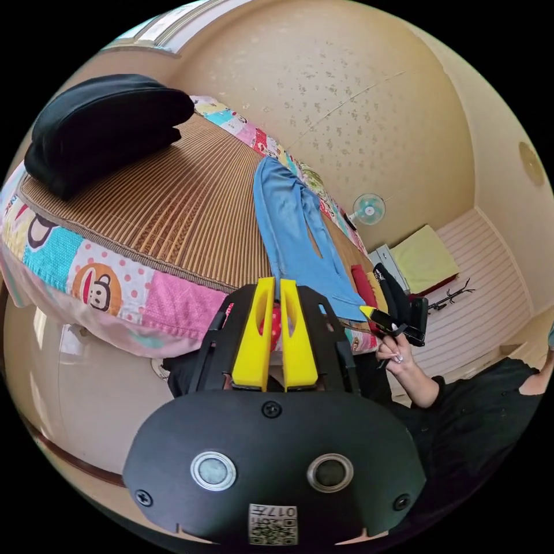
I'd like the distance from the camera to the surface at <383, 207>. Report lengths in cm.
148.2 cm from the camera.
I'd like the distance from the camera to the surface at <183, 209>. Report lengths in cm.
26.7 cm from the camera.
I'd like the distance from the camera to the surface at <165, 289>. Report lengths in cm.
19.3 cm from the camera.
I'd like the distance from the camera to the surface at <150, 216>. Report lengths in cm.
20.9 cm from the camera.
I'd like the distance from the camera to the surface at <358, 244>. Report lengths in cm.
155.0 cm from the camera.
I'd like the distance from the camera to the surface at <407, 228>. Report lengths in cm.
210.5 cm from the camera.
